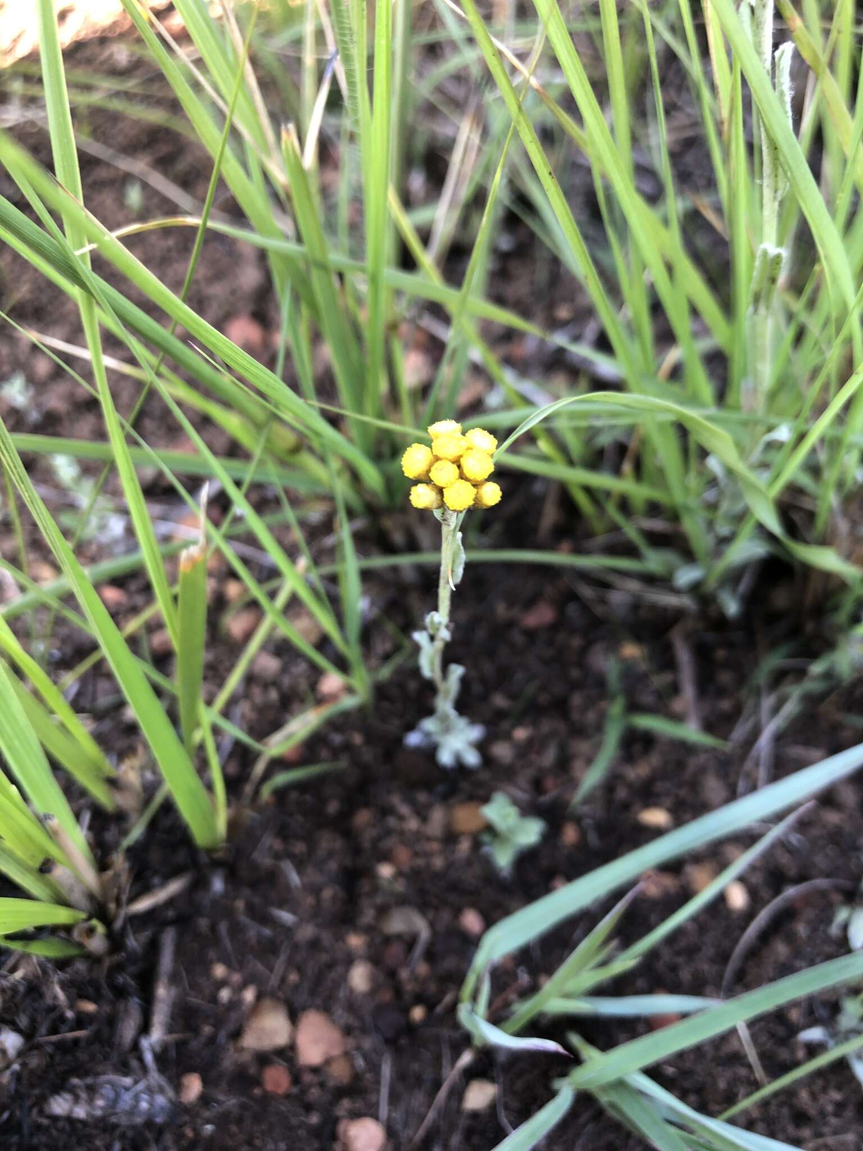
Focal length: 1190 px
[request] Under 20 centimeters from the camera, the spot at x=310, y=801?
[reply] Nope
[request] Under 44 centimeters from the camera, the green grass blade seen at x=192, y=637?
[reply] Yep
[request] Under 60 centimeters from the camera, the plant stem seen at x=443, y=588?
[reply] Yep
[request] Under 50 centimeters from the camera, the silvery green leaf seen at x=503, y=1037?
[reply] Yep
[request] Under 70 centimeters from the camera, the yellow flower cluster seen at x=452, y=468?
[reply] Yep
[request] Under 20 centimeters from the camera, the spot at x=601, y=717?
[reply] Nope
